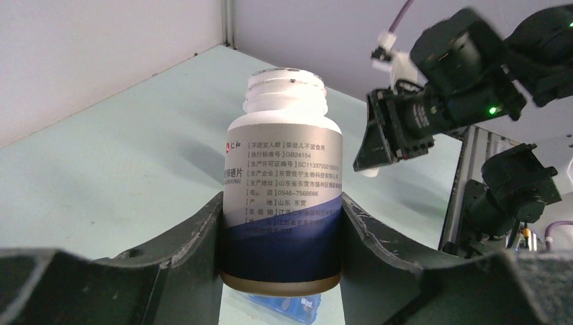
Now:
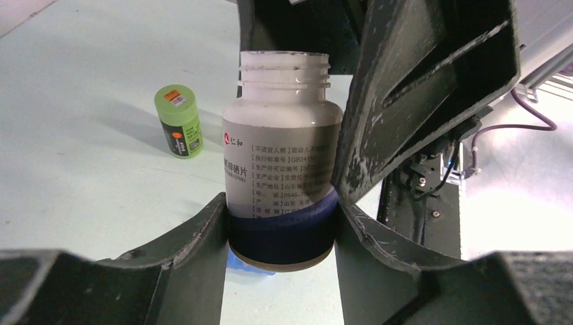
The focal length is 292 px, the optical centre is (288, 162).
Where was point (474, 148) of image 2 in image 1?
[548, 238]
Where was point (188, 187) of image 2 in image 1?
hidden
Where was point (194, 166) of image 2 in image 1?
hidden
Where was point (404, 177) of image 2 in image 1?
[461, 253]
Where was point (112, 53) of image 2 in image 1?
[203, 106]
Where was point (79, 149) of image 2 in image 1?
[160, 175]
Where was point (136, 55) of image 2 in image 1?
[221, 109]
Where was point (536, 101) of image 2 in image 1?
out of view
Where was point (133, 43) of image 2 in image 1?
[221, 101]
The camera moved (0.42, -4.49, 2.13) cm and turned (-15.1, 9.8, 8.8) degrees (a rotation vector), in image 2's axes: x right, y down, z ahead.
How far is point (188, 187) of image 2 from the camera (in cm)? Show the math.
Same point in image 1: hidden, so can't triangulate
Depth ~ 41.8 cm
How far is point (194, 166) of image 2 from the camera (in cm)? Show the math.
Same point in image 1: hidden, so can't triangulate
Depth ~ 43.6 cm
